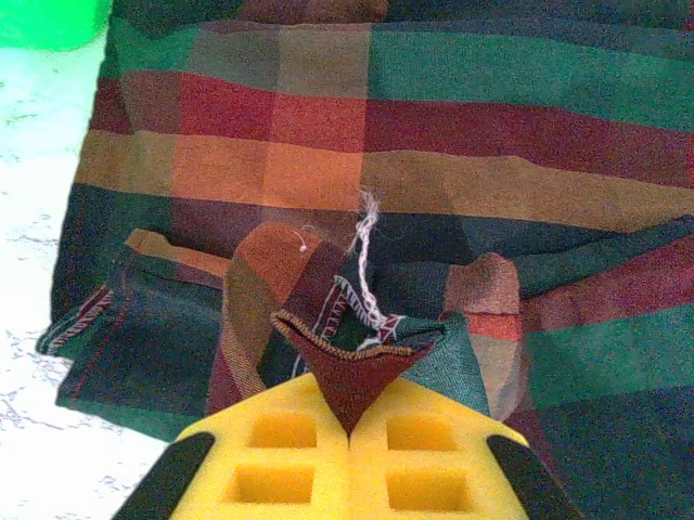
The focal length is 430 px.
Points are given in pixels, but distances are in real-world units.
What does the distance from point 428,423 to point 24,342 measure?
0.861 feet

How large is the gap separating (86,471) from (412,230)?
0.218m

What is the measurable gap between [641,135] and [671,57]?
0.045 meters

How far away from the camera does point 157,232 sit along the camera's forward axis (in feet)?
0.768

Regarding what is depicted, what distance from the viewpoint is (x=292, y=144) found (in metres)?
0.231

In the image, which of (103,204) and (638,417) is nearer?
(638,417)

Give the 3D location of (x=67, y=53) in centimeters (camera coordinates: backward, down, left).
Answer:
(-28.0, -13.7, 18.5)

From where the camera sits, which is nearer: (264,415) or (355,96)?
(264,415)

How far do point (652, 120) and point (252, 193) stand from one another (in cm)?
22.5

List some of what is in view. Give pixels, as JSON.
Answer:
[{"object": "loose white thread", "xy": [363, 267]}]

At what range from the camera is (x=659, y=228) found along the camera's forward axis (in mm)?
218

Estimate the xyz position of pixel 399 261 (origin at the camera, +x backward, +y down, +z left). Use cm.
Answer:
(-22.2, 0.2, -2.8)

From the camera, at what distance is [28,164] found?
26.4cm

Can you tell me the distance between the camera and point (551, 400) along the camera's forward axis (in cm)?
22.0

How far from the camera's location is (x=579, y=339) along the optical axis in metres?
0.213

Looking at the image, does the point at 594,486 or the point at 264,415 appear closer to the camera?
the point at 264,415

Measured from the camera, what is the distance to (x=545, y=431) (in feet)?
0.722

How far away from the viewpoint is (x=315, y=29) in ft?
0.780
